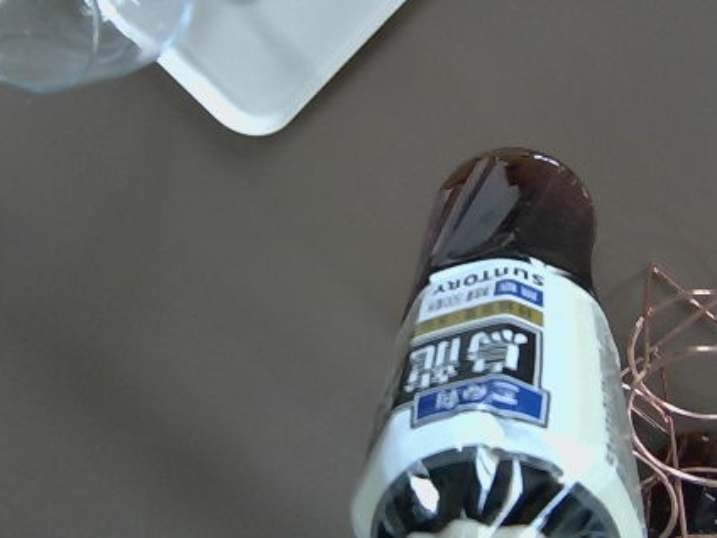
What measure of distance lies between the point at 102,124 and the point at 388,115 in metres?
0.20

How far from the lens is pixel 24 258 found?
62.0 centimetres

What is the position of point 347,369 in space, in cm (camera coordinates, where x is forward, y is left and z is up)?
(58.8, 0.8, -7.5)

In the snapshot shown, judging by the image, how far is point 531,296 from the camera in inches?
7.91

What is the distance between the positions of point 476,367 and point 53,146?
46.7 centimetres

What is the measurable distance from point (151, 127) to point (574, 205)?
0.34 metres

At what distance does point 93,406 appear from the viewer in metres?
0.68

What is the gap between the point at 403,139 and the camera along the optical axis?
485 millimetres

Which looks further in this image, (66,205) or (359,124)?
(66,205)

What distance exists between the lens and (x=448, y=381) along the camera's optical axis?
0.18m

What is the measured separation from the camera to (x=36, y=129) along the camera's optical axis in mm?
558

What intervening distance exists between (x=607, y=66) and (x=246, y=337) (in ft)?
1.07

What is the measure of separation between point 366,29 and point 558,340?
0.31 m

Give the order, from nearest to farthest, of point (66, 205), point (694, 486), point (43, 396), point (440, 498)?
point (440, 498), point (694, 486), point (66, 205), point (43, 396)

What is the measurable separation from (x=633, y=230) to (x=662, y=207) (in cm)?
2.3

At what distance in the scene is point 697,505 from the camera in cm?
45.2

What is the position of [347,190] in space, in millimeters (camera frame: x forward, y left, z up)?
(514, 7, 52)

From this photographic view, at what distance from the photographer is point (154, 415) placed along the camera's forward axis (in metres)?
0.67

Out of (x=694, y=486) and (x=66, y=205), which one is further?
(x=66, y=205)

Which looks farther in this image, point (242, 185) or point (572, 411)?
point (242, 185)

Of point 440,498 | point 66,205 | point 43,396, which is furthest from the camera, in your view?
point 43,396

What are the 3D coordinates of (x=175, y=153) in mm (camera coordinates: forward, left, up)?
(536, 124, 79)

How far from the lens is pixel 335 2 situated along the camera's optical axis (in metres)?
0.45
